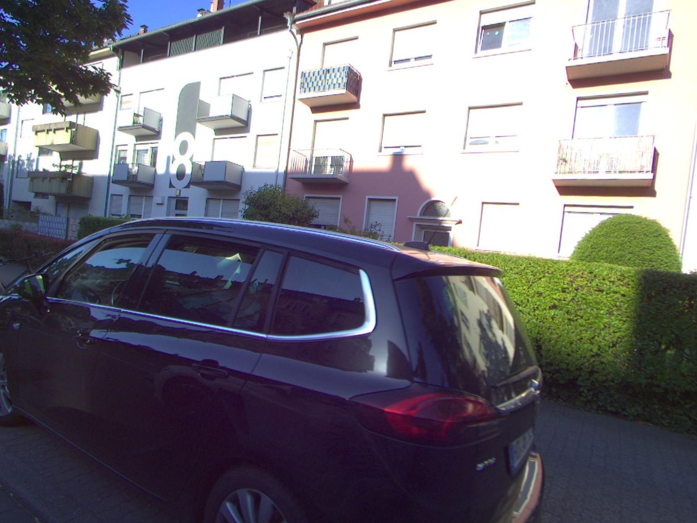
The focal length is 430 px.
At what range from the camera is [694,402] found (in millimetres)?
4760

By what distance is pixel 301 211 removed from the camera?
49.0ft

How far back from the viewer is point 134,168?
24.1 m

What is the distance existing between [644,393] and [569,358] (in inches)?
35.3

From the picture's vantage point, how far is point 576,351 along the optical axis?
508 cm

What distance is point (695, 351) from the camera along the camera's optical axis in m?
4.54

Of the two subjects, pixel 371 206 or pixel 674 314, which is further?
pixel 371 206

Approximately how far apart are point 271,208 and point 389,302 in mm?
13383

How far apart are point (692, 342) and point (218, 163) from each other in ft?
58.0

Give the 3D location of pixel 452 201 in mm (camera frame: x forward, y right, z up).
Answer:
(14089, 3405, 1890)

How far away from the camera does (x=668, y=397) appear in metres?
4.88

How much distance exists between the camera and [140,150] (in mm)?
23915

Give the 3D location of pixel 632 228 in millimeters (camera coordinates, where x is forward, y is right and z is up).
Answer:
(9508, 6264, 694)

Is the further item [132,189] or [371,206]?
[132,189]

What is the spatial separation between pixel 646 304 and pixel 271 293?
15.5 feet

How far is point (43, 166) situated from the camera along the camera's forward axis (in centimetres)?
2928

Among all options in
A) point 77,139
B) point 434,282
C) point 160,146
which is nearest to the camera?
point 434,282

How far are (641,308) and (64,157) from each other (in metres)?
32.5

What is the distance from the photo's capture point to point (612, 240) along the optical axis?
31.4ft

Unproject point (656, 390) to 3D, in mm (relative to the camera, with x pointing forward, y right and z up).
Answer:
(4807, 3468, -1399)

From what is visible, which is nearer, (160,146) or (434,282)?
(434,282)

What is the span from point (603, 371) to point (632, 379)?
313 mm

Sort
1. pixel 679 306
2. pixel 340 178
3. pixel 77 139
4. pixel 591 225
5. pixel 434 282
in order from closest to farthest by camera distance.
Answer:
pixel 434 282 → pixel 679 306 → pixel 591 225 → pixel 340 178 → pixel 77 139
